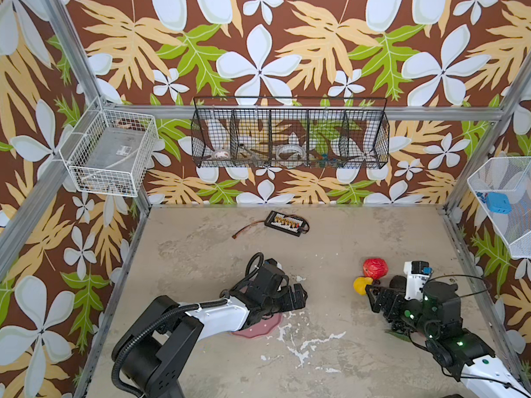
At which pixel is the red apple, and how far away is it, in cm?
(377, 268), 98.1 cm
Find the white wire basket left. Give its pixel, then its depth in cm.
(107, 152), 86.6 cm
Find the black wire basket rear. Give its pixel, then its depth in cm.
(233, 132), 97.2 cm
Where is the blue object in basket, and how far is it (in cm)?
(497, 202), 87.2 cm
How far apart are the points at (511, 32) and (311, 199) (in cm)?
73.8
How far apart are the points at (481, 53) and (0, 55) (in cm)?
109.4
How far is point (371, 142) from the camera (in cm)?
100.8
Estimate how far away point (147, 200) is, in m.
1.23
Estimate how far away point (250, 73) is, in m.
0.87
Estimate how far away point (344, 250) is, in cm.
109.6
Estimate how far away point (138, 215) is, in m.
1.24
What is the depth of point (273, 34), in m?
0.80
